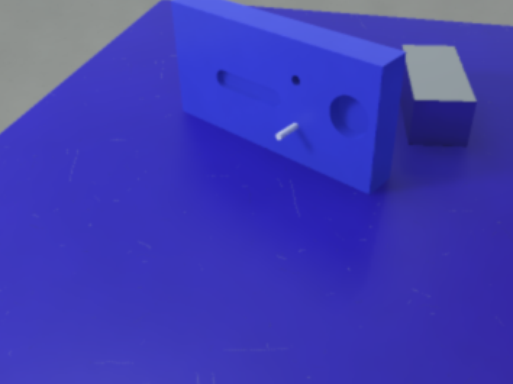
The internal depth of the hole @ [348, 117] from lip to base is 1.0 cm.
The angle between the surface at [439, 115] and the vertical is 0°.
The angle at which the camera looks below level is 36°.
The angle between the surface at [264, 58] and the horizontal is 90°.
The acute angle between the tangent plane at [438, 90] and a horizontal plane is 0°.
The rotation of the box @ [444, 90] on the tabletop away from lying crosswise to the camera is 84°.
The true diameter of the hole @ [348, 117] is 3.0 cm.
